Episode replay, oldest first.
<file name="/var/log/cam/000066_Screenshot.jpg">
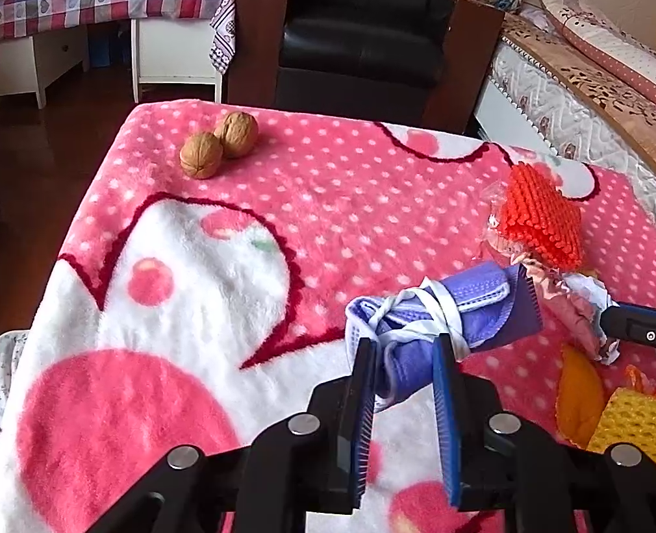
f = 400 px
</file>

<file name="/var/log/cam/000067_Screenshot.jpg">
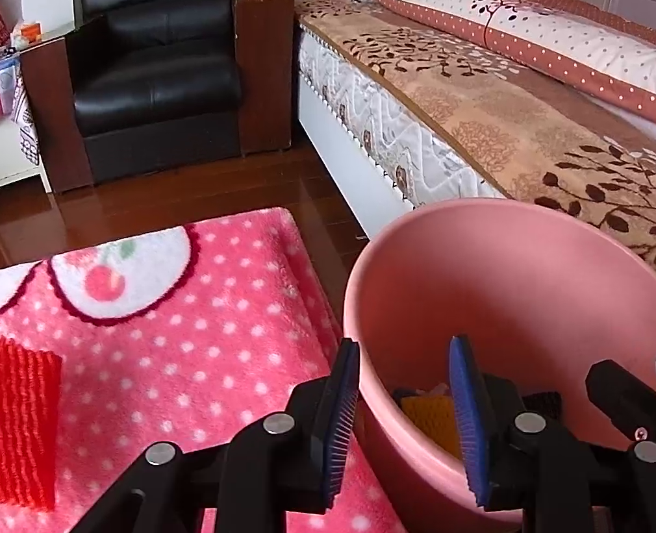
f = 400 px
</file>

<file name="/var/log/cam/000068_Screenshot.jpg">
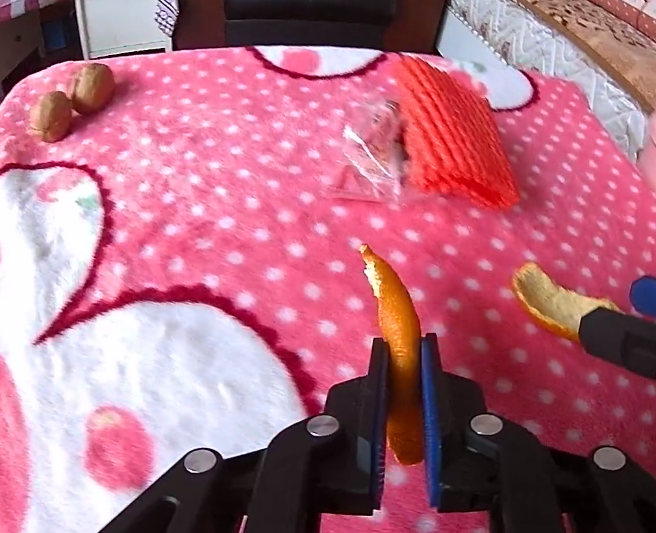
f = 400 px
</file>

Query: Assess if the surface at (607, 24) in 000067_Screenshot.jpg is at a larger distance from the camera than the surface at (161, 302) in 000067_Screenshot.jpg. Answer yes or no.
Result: yes
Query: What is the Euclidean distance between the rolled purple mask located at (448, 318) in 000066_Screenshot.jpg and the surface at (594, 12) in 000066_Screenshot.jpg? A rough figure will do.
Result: 1762 mm
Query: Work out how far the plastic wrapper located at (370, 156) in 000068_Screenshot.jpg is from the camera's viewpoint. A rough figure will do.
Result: 190 mm
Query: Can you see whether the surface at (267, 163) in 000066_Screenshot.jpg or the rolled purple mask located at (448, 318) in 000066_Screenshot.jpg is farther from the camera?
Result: the surface at (267, 163) in 000066_Screenshot.jpg
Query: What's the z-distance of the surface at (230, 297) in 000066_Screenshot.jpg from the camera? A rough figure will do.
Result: 209 mm
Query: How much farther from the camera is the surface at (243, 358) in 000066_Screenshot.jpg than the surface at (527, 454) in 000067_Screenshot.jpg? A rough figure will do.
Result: 118 mm
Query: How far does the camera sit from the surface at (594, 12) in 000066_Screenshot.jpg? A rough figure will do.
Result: 1112 mm
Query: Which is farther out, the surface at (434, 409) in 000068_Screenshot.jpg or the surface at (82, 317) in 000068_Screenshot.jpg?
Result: the surface at (82, 317) in 000068_Screenshot.jpg
